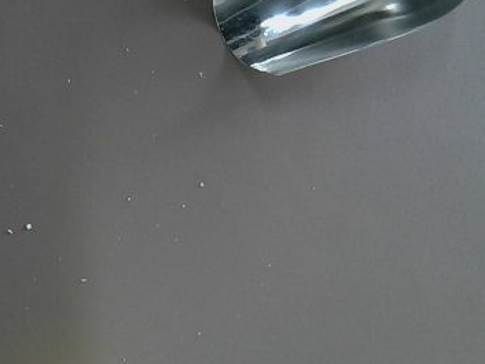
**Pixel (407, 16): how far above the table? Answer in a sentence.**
It's 1.1 inches up.

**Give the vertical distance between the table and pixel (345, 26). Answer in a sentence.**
Its height is 1.0 inches.

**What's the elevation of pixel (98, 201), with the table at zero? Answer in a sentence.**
It's 0.0 inches up.

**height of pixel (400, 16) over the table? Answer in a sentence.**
Its height is 1.1 inches.

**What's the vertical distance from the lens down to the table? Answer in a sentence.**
The camera is at 14.5 inches.

